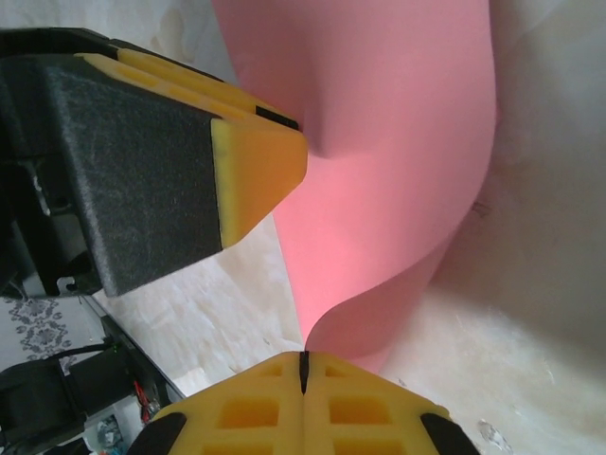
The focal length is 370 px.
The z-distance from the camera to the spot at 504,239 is 91 mm.
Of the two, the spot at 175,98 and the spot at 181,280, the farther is the spot at 181,280.
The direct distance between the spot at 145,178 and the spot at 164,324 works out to 275 mm.
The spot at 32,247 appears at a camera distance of 95 mm.
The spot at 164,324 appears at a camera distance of 329 mm.
